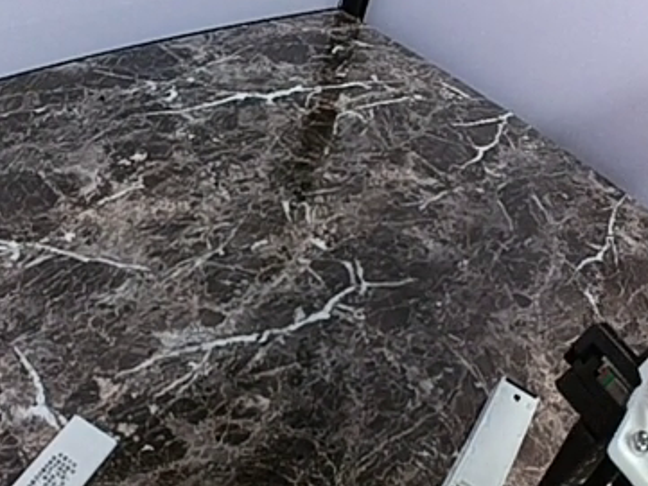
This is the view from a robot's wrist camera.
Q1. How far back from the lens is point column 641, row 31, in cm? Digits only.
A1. 64.6

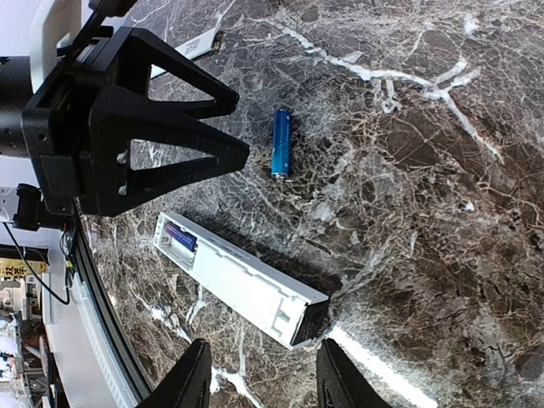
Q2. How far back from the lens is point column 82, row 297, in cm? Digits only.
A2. 41.1

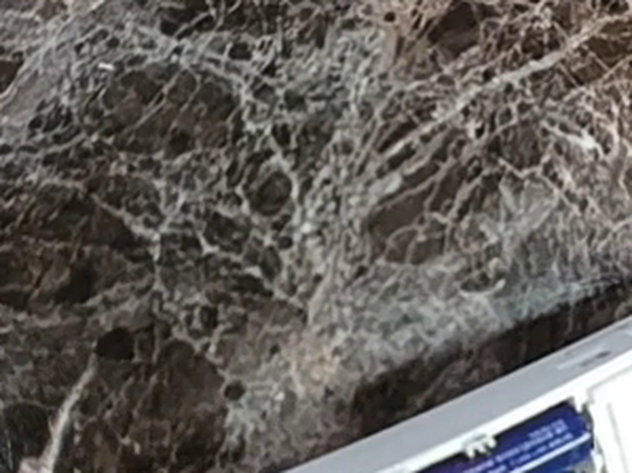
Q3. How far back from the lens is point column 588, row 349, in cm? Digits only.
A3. 11.6

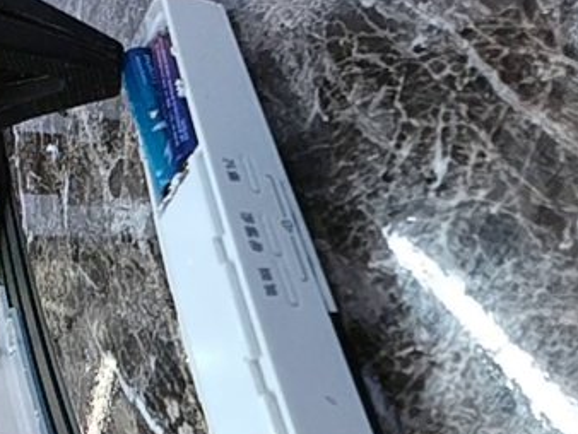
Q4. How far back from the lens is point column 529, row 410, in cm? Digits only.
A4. 8.2

